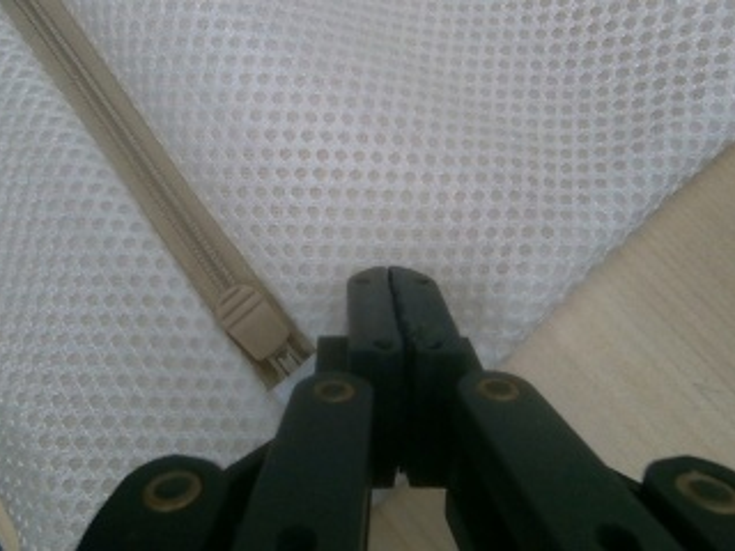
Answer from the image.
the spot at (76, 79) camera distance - 0.113 metres.
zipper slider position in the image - (249, 317)
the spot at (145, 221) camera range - 0.102 metres.
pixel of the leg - Not in frame.
